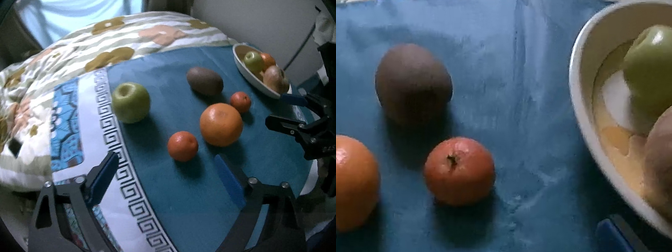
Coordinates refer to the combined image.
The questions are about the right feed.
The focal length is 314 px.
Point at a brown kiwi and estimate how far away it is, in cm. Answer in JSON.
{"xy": [412, 83], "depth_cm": 18.6}
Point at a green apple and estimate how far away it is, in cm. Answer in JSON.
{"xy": [661, 69], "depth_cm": 15.6}
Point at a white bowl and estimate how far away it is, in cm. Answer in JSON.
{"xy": [584, 97], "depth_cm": 17.6}
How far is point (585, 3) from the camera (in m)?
0.259
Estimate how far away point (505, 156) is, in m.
0.189
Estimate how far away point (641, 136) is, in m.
0.178
